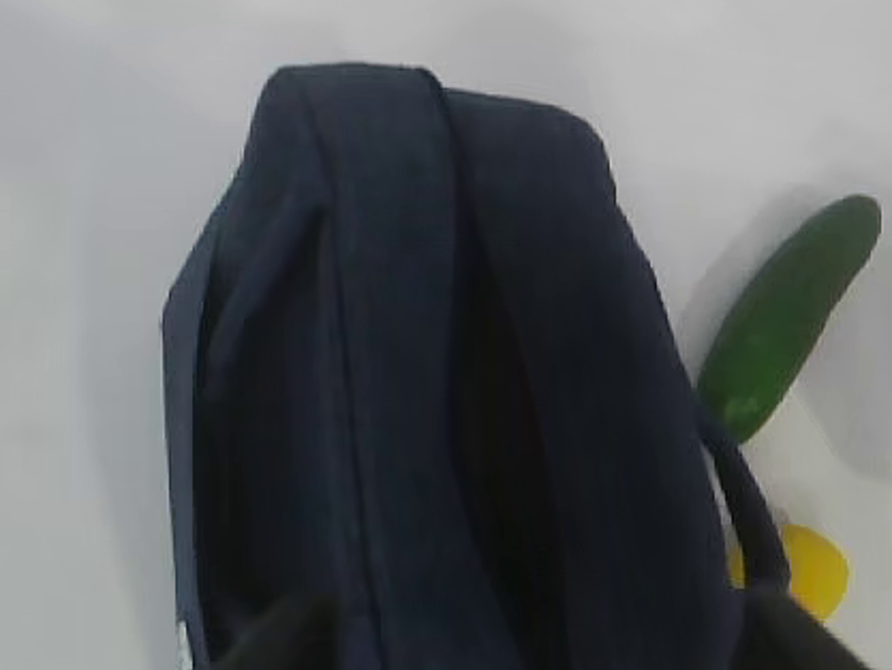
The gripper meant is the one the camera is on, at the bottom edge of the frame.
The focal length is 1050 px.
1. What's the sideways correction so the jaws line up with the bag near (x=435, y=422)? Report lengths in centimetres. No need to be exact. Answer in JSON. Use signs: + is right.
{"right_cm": -2}
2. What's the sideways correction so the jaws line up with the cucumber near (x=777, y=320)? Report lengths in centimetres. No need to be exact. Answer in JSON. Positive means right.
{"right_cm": 11}
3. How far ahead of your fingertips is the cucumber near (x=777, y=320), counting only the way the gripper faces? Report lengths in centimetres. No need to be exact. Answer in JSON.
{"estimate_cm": 36}
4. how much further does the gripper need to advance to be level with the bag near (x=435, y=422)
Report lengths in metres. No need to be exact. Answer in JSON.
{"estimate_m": 0.12}
